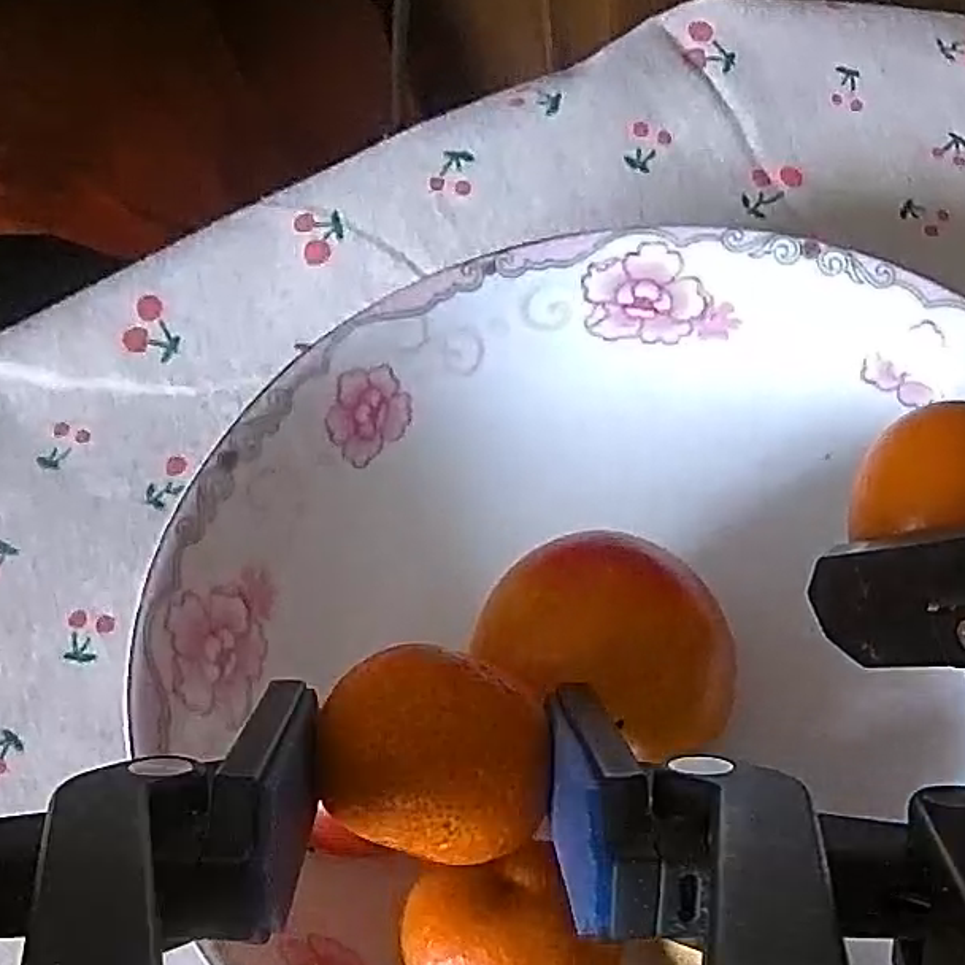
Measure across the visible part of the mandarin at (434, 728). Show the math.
Physical span: about 2.7 cm
Opposite edges: (429, 866), (437, 647)
Span in pixels = sqrt((437 - 429)^2 + (866 - 647)^2) = 219 px
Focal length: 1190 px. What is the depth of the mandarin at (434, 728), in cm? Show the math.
Distance = focal length * physical span / span in pixels = 1190 * 2.7 / 219 = 14.7 cm
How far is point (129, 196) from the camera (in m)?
0.310
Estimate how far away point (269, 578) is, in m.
0.211
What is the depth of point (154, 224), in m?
0.317
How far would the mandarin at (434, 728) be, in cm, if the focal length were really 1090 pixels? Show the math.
Distance = focal length * physical span / span in pixels = 1090 * 2.7 / 219 = 13.4 cm
